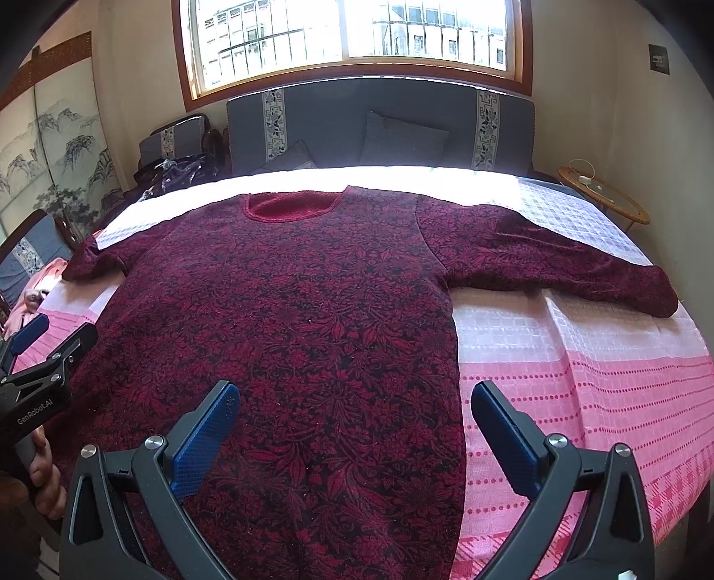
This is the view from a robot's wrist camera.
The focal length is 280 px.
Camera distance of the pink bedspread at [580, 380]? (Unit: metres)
Maybe 0.161 m.
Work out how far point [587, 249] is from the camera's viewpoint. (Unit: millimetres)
Its depth is about 287 mm.
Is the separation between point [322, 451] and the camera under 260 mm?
Yes.
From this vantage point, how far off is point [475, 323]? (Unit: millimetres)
Point [475, 323] sits about 232 mm away.
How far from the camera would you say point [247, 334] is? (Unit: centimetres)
Looks like 22.0 cm.
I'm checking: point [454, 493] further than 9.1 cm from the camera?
Yes.
